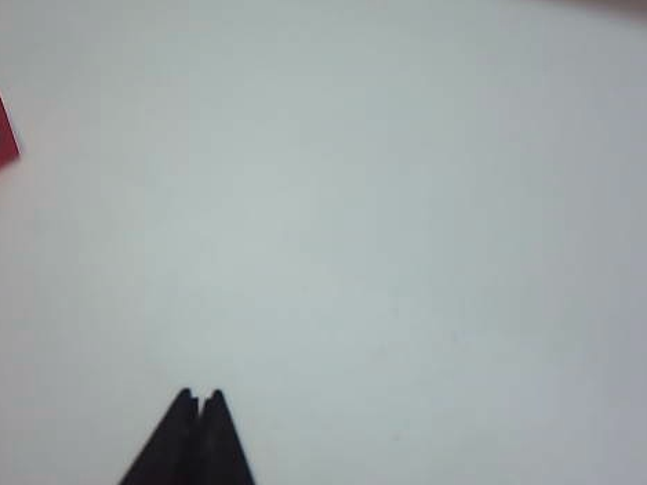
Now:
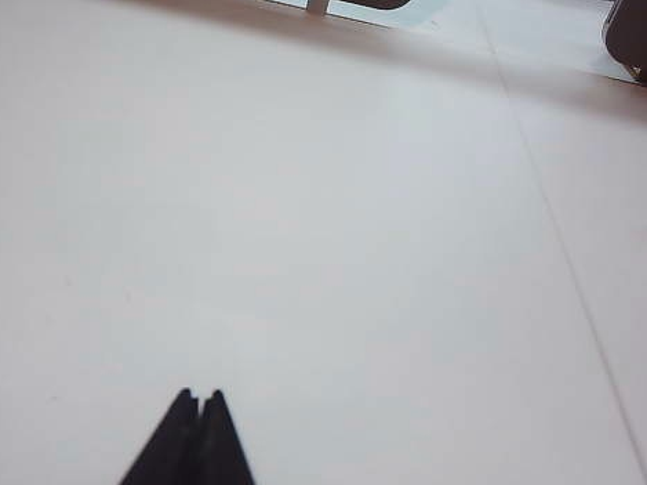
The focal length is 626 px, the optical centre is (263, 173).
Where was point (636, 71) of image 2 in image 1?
out of view
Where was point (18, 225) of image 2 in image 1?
[339, 235]
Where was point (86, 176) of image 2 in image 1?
[396, 183]
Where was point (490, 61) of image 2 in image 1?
out of view
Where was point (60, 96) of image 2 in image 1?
[365, 86]
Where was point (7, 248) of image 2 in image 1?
[332, 259]
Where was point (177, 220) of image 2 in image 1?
[491, 245]
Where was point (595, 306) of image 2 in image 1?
out of view
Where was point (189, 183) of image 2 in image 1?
[501, 200]
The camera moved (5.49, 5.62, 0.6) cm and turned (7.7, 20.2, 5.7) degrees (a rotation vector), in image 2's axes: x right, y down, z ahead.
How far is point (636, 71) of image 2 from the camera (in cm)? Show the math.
In image 1: out of view, so can't triangulate
Depth: about 73.3 cm
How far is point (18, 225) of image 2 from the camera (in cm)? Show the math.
In image 1: (339, 235)
Lens distortion: small
Corrected for the turn = (339, 235) rotated by (-7.7, -20.2, -5.7) degrees = (125, 327)
Parallax in x = 125 - 18 = 107 px
Pixels from centre = 125 - 263 = -138 px
Depth = (focal length * move right - pixels from centre * move ahead) / parallax = (626 * 5.49 - (-138) * 0.6) / 107 = (3436.74 - (-82.8)) / 107 = 3519.54 / 107 = 32.9 cm
